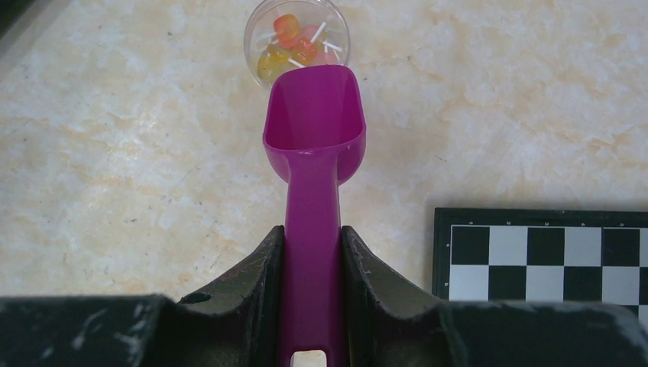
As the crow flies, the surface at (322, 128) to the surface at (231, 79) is 5.5 inches.
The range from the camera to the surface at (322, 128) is 8.6 inches.
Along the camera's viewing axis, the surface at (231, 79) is 12.1 inches out.
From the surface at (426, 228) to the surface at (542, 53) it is 8.2 inches.
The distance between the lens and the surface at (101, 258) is 12.0 inches.
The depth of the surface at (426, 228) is 12.5 inches.
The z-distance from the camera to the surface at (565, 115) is 12.7 inches.
